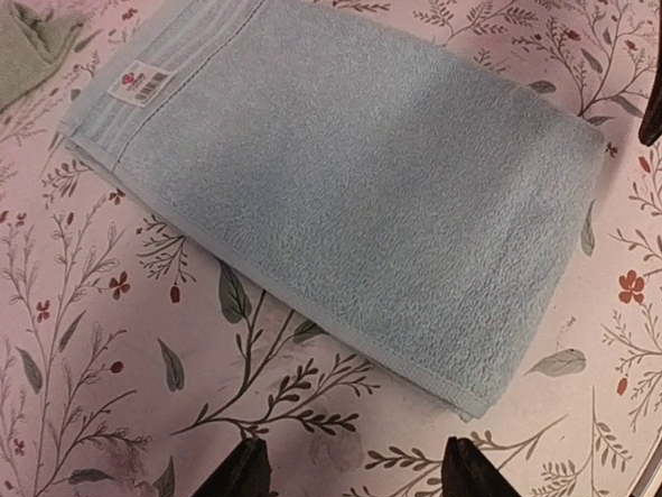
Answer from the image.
- Before grasping the blue towel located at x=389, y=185, does the gripper need to go left?
- nope
- remaining end effector advance to the blue towel?
- 4.1 inches
- How much higher or lower than the tool line is the blue towel, as seen by the wrist camera?
- 1.8 inches up
